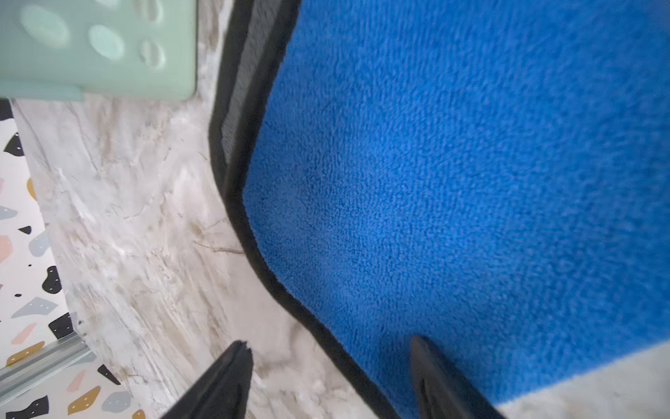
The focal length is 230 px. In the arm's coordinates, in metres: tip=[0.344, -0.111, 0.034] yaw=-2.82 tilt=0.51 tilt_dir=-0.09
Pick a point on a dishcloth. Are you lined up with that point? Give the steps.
Dishcloth: at (453, 182)
Where the gripper would land: (350, 317)
Gap right in the image ≈ 0.036 m
Gap up in the image ≈ 0.063 m
Image right, in the arm's axes = (cos(yaw), sin(yaw)) = (cos(-2.82), sin(-2.82)) = (-0.949, -0.316)
Image up, in the arm's axes = (-sin(yaw), cos(yaw)) = (0.316, -0.949)
Move = gap right * image right + gap up * image up = 0.036 * (-0.949, -0.316) + 0.063 * (0.316, -0.949) = (-0.014, -0.071) m
Goal = tip + move = (0.344, -0.111) + (-0.014, -0.071) = (0.330, -0.182) m
Length of the move = sqrt((-0.014)^2 + (-0.071)^2) = 0.072 m
Lined up (within 0.02 m)? 0.072 >= 0.02, so no
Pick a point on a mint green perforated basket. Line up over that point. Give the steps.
Mint green perforated basket: at (91, 54)
Where the gripper would land: (350, 317)
Gap right in the image ≈ -0.072 m
Gap up in the image ≈ 0.101 m
Image right, in the arm's axes = (cos(yaw), sin(yaw)) = (cos(-2.82), sin(-2.82)) = (-0.949, -0.316)
Image up, in the arm's axes = (-sin(yaw), cos(yaw)) = (0.316, -0.949)
Move = gap right * image right + gap up * image up = -0.072 * (-0.949, -0.316) + 0.101 * (0.316, -0.949) = (0.100, -0.073) m
Goal = tip + move = (0.344, -0.111) + (0.100, -0.073) = (0.444, -0.184) m
Length of the move = sqrt(0.100^2 + (-0.073)^2) = 0.124 m
Lined up before the move (within 0.02 m)? 0.124 >= 0.02, so no
